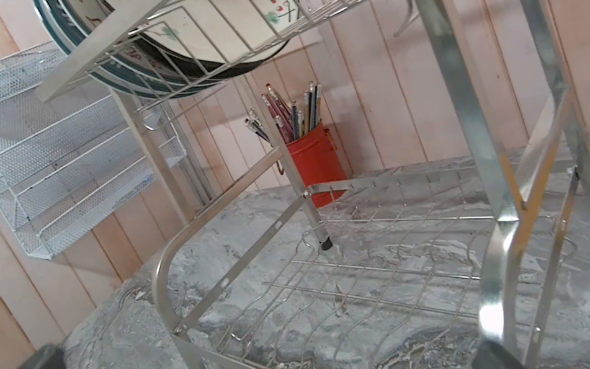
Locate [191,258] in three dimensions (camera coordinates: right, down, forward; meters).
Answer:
(-0.193, 0.121, 0.768)

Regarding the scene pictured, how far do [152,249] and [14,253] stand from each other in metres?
0.278

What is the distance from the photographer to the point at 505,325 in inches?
7.70

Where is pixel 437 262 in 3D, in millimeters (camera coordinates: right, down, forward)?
(148, 74, 467)

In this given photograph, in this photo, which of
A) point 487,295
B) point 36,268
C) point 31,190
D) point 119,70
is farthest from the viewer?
point 36,268

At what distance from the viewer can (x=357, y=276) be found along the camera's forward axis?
508 mm

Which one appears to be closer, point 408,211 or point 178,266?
point 408,211

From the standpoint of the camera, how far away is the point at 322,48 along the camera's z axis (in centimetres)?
69.7

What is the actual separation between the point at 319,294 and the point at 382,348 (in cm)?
11.9

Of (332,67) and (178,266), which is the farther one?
(178,266)

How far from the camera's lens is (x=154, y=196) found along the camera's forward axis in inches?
37.85

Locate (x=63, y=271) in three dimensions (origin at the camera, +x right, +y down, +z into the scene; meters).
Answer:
(-0.452, 0.155, 0.806)

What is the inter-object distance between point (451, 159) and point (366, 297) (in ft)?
0.917

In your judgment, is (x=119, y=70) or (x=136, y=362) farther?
(x=136, y=362)

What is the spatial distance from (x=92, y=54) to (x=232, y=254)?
0.498m

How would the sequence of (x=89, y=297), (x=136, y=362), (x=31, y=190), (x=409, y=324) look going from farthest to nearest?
(x=89, y=297)
(x=31, y=190)
(x=136, y=362)
(x=409, y=324)

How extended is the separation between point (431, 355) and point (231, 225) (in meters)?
0.495

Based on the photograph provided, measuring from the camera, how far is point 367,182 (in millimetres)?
648

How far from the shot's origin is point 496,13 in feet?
1.788

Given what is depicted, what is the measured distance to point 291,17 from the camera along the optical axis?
0.349m

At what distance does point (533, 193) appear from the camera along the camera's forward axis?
23.8 cm

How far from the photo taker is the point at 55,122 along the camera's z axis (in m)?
0.707

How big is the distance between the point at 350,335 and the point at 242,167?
0.571 meters
